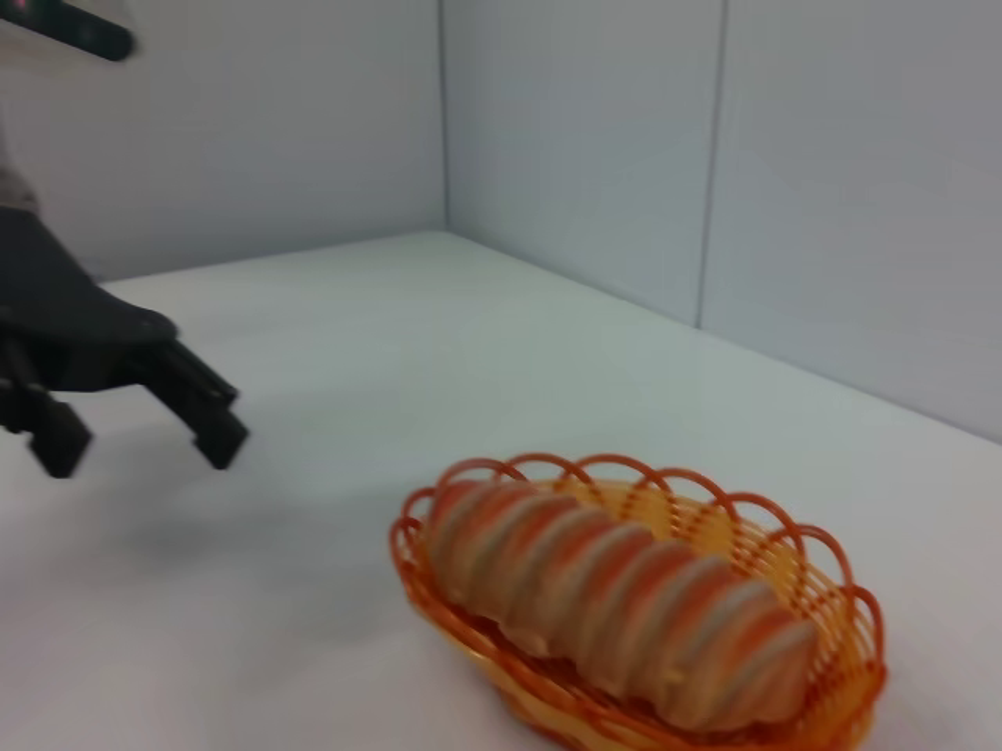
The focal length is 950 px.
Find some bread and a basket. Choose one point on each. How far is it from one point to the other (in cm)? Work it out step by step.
Bread: at (659, 625), depth ~ 29.7 cm
Basket: at (544, 692), depth ~ 28.3 cm
Difference across the image ~ 4.0 cm
Depth difference = 29.7 - 28.3 = 1.4 cm
Straight-line distance = sqrt(difference across the image**2 + depth difference**2) = sqrt(4.0**2 + 1.4**2) = 4.2 cm
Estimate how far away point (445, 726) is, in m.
0.331
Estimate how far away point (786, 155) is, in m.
0.599
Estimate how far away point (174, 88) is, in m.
0.846
